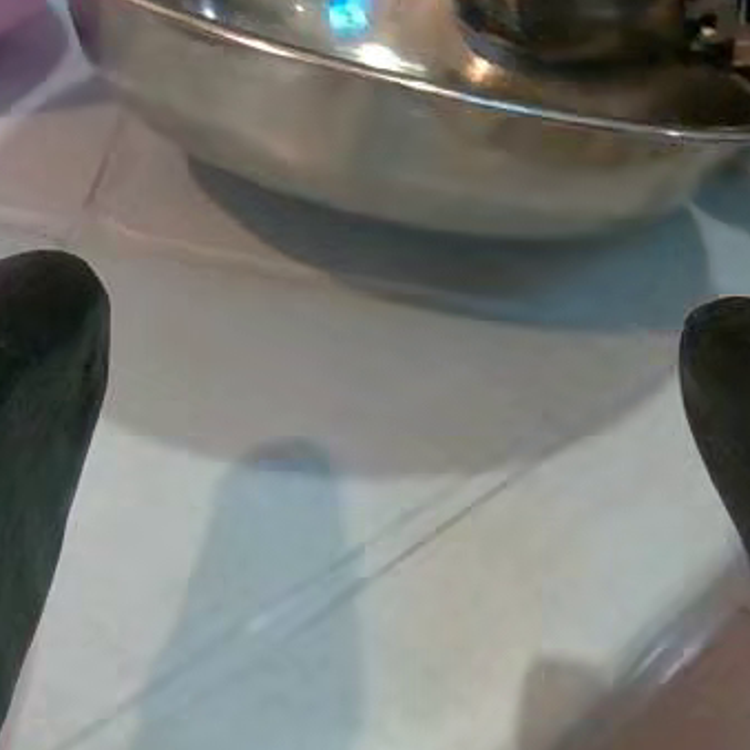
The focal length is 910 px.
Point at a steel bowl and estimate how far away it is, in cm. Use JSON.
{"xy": [308, 65], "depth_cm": 14.1}
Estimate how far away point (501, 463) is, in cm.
15.6
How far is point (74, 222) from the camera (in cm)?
19.6
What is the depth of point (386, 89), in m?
0.139
